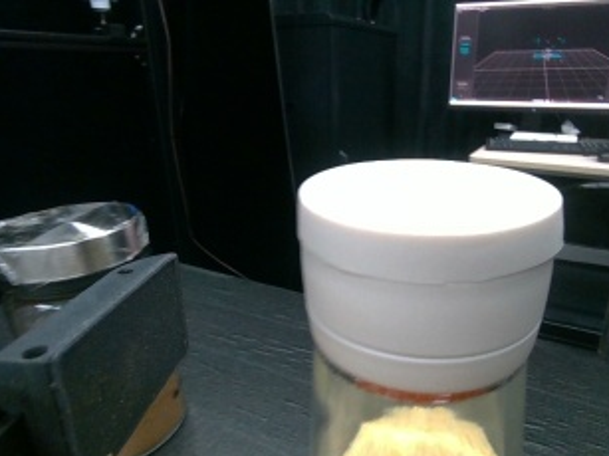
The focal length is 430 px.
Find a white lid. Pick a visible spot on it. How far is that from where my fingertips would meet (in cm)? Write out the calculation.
Where the fingertips would meet: at (386, 271), depth ≈ 11.2 cm
White lid: at (413, 221), depth ≈ 7.7 cm
Ahead = object depth - fingertip depth = 7.7 - 11.2 = -3.5 cm
Right of the fingertips ≈ 0.2 cm
Down from the fingertips ≈ -1.2 cm
Straight-line distance = √(ahead² + right² + down²) = √((-3.5)² + 0.2² + (-1.2)²) = 3.7 cm
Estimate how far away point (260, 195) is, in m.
1.404
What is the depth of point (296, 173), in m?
1.574
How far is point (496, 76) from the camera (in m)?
1.566
